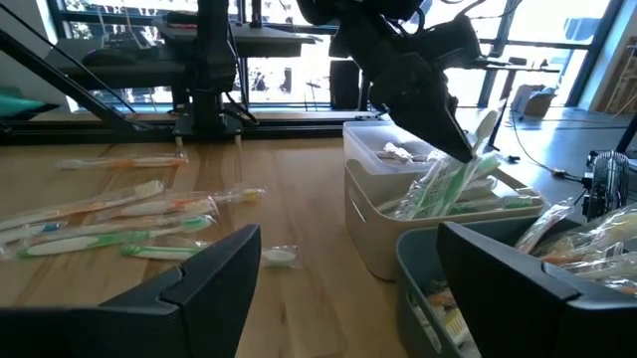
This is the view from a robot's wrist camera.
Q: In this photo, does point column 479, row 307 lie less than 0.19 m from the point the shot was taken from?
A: Yes.
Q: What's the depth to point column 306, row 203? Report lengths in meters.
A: 0.452 m.
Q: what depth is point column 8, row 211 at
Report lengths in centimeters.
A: 38.5 cm.
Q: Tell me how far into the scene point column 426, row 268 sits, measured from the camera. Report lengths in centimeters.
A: 29.2 cm.
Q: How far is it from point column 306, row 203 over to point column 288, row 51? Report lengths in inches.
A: 30.9 in.
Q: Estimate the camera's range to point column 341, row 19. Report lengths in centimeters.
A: 35.9 cm.
